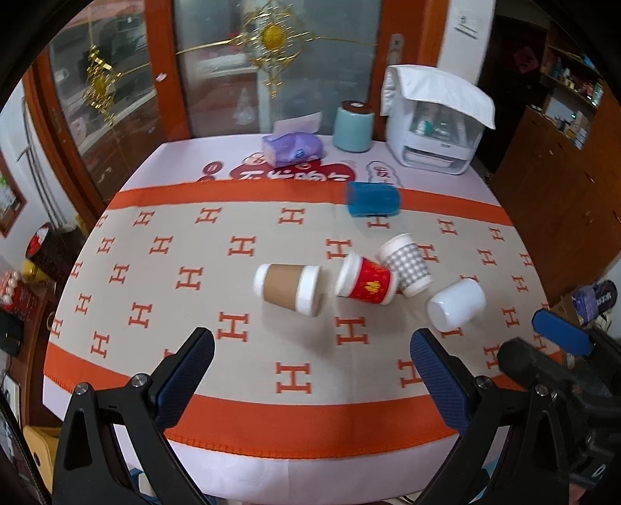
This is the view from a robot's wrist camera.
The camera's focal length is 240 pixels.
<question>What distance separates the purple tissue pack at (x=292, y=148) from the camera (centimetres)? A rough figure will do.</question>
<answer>53</answer>
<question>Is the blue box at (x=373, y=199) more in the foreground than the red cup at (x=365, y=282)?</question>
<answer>no</answer>
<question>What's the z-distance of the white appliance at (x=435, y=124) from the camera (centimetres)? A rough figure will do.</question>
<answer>49</answer>
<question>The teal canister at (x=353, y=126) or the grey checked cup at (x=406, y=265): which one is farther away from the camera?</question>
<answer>teal canister</answer>
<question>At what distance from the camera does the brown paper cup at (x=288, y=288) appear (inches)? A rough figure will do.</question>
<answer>12</answer>
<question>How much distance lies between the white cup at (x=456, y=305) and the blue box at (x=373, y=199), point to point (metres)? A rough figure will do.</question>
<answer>0.25</answer>
